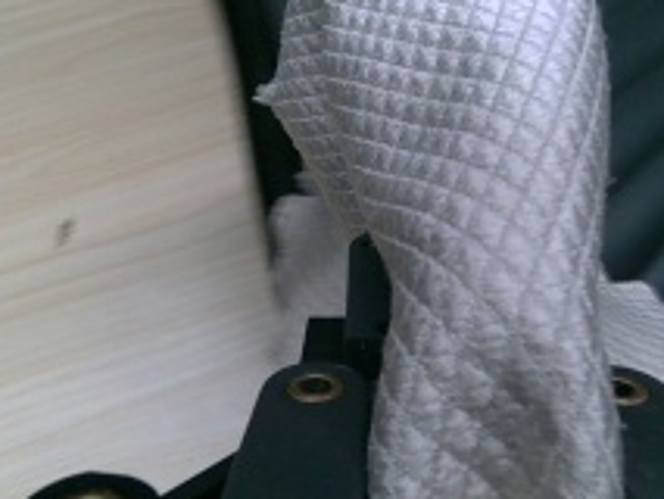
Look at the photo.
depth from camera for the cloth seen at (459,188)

7.7 cm

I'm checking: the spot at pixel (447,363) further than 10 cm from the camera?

no

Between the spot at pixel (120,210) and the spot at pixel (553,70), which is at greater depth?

the spot at pixel (120,210)

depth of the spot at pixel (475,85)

8.0 cm

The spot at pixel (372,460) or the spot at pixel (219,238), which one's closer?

the spot at pixel (372,460)

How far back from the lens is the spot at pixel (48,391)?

27.6 cm

